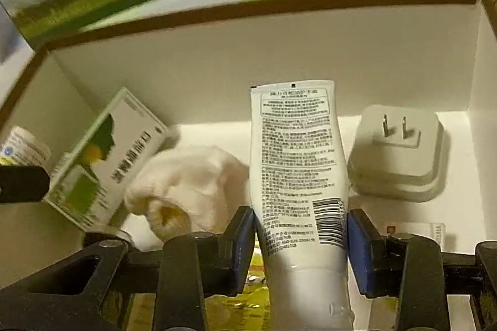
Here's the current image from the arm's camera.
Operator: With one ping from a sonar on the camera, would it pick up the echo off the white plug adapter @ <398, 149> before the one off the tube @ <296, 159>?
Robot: no
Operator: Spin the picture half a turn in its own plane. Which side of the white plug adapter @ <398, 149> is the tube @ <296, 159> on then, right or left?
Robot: right
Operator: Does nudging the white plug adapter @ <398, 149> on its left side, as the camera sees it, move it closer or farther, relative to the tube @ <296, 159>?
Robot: farther
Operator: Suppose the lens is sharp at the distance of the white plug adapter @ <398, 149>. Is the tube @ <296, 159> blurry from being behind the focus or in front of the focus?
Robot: in front of the focus
